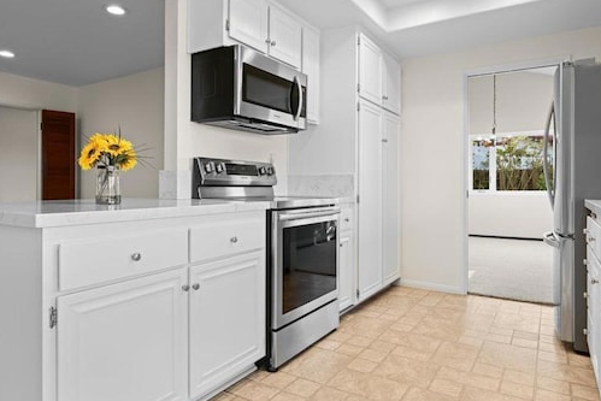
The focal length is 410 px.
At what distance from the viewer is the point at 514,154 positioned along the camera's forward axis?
7679 mm

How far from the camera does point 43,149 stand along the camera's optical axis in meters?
5.69

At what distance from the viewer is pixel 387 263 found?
12.3 feet

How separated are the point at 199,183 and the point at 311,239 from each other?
2.53ft

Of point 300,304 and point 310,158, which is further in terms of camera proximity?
point 310,158

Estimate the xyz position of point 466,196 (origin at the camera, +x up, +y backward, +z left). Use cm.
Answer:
(4, -383, -155)

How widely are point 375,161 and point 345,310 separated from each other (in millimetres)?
1246

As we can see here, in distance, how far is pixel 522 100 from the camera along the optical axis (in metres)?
7.37

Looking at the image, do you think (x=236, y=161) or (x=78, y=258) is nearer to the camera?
(x=78, y=258)

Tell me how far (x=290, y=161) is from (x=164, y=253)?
198cm

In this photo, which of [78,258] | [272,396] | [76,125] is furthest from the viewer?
[76,125]

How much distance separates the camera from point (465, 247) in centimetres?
380

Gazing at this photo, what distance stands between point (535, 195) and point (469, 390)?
6331mm

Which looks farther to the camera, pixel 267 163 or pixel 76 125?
pixel 76 125

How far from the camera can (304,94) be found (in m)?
3.05

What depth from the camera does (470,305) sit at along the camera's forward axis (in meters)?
3.48

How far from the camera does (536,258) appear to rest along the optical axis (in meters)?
5.54

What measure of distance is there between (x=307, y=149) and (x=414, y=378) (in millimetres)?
1903

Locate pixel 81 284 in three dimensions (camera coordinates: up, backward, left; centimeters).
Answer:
(-27, -137, 71)

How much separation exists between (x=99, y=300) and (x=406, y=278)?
10.5ft

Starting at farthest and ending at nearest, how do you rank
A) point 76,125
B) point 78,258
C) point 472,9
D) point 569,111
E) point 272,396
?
1. point 76,125
2. point 472,9
3. point 569,111
4. point 272,396
5. point 78,258

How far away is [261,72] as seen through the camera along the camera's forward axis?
261 cm

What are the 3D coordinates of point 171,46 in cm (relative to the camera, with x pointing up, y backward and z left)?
(95, -255, 80)
